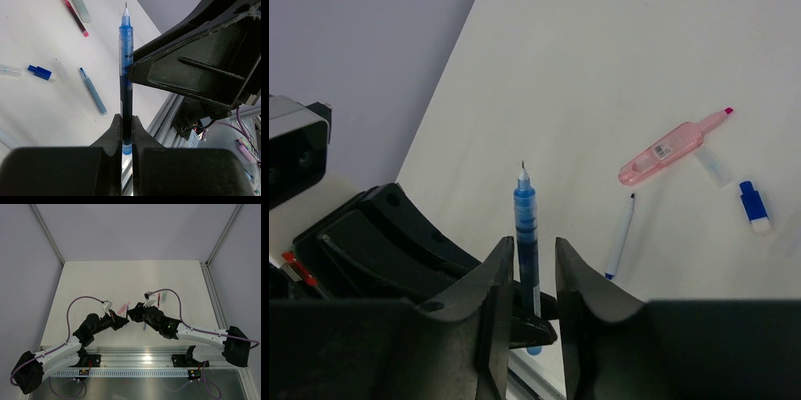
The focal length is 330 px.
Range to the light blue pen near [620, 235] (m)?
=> roughly 0.323 m
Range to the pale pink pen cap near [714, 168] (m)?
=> roughly 0.286 m
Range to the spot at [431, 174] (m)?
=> roughly 0.567 m
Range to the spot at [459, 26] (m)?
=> roughly 0.672 m
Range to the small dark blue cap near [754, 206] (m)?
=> roughly 0.253 m
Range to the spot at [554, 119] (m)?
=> roughly 0.424 m
